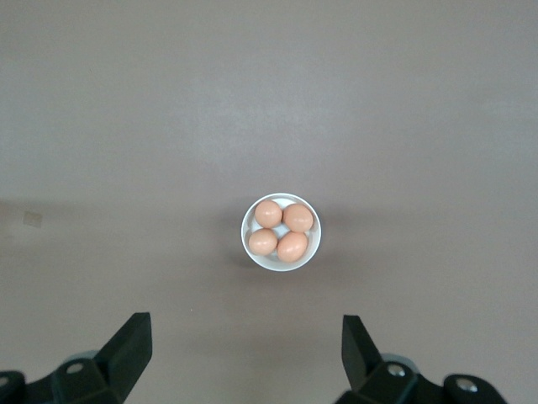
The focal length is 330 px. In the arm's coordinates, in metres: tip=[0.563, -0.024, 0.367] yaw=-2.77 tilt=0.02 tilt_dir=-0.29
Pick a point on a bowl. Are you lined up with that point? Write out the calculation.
Bowl: pixel (279, 264)
Going straight down, the gripper lands at: (265, 222)
Gap right in the image ≈ 0.020 m
Gap up in the image ≈ -0.068 m
Image right, in the arm's axes = (cos(yaw), sin(yaw)) = (cos(-2.77), sin(-2.77)) = (-0.932, -0.363)
Image up, in the arm's axes = (-sin(yaw), cos(yaw)) = (0.363, -0.932)
Move = gap right × image right + gap up × image up = 0.020 × (-0.932, -0.363) + (-0.068) × (0.363, -0.932) = (-0.043, 0.056) m
Goal = tip + move = (0.563, -0.024) + (-0.043, 0.056) = (0.520, 0.032) m
Distance to move = √((-0.043)² + 0.056²) = 0.071 m
Lined up (within 0.02 m)? 0.071 ≥ 0.02, so no
